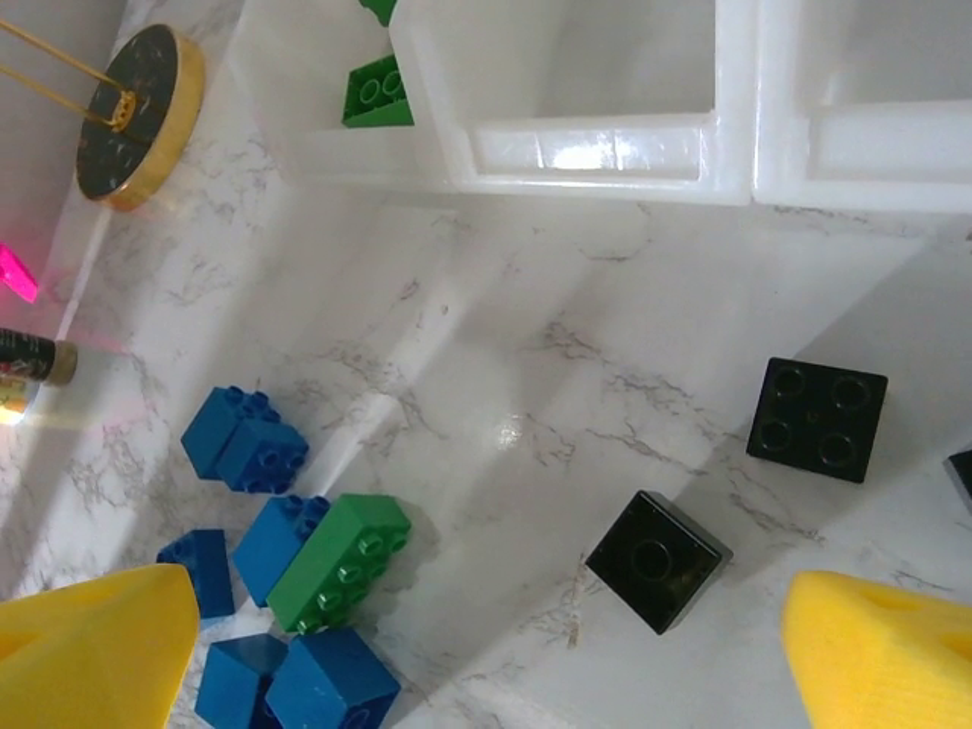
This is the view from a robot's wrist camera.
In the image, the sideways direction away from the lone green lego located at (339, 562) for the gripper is right.
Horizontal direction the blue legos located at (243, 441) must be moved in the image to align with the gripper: right.
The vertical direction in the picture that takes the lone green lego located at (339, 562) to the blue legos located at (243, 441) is up.
